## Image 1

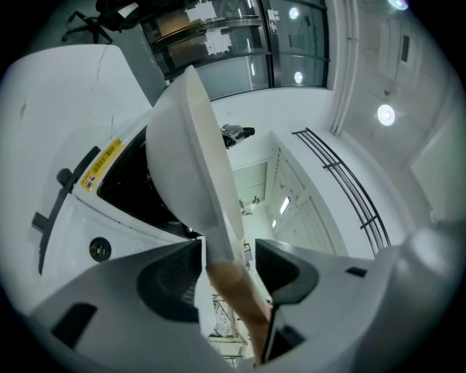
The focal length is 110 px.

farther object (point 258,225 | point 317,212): point 258,225
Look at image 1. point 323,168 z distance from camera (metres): 2.02
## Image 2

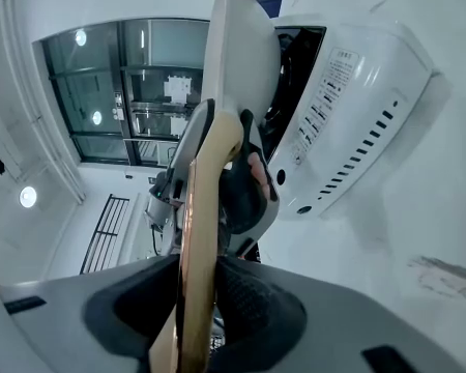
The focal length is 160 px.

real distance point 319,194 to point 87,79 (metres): 4.07
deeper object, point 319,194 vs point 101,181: point 101,181
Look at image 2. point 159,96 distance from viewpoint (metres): 2.61
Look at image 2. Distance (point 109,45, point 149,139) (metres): 2.13
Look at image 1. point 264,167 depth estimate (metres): 4.11
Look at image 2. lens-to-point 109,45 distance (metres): 1.58
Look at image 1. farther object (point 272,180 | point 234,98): point 272,180
